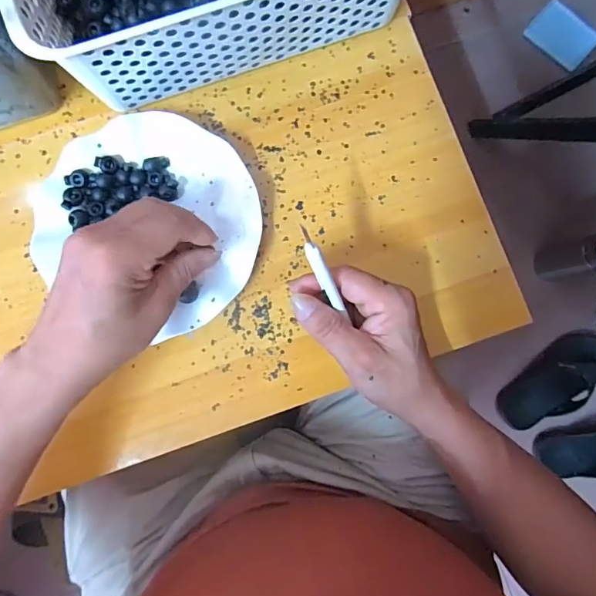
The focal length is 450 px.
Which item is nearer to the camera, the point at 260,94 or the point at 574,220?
the point at 260,94

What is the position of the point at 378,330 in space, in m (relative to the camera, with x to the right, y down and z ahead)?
(0.055, 0.022, 0.308)

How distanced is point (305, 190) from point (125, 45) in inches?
6.88

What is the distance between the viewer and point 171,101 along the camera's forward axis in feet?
1.290

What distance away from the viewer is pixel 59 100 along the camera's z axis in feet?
1.288

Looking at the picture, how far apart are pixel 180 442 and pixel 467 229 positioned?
304mm

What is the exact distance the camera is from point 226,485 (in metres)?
0.433

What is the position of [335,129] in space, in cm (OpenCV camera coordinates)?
(3.3, -15.2, 39.3)

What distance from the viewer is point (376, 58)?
395 millimetres

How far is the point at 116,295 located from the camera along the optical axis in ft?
0.838

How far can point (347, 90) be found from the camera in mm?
395

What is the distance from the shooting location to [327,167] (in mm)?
391

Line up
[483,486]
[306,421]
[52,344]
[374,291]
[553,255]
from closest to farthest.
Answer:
[52,344] → [374,291] → [483,486] → [306,421] → [553,255]

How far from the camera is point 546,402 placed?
2.794 ft

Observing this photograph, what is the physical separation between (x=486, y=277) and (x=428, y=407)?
0.136 meters

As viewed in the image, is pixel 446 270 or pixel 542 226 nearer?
pixel 446 270

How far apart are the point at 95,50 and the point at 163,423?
0.939 ft

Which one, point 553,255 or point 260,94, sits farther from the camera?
point 553,255

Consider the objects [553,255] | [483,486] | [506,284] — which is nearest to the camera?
[483,486]

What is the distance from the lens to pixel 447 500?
414 millimetres

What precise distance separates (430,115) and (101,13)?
0.936ft

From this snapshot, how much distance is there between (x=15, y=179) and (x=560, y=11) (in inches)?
40.55

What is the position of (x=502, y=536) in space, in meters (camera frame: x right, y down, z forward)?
(0.161, 0.187, 0.367)
